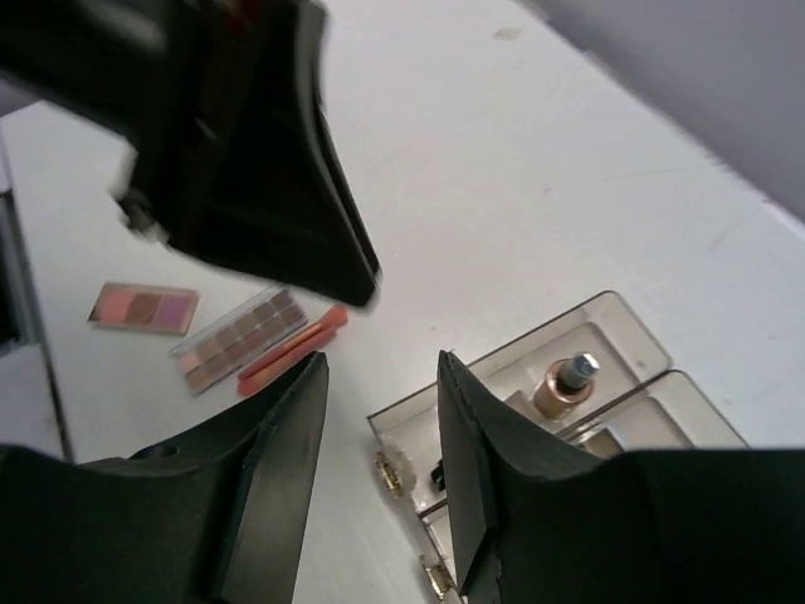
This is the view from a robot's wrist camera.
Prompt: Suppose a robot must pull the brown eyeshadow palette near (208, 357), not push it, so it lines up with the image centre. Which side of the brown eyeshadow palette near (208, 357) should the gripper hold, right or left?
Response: Right

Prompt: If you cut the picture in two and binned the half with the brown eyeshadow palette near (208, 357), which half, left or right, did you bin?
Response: Left

